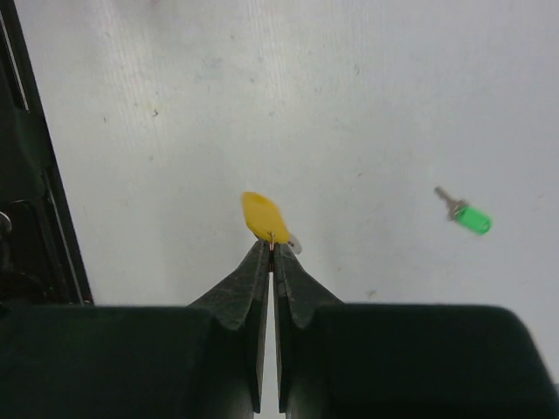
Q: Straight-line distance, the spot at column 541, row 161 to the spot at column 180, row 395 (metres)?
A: 0.485
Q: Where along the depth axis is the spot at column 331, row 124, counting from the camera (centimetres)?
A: 36.2
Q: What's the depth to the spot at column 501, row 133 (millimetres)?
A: 382
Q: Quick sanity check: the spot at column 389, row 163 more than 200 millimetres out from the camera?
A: Yes
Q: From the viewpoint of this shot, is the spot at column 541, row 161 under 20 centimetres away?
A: No
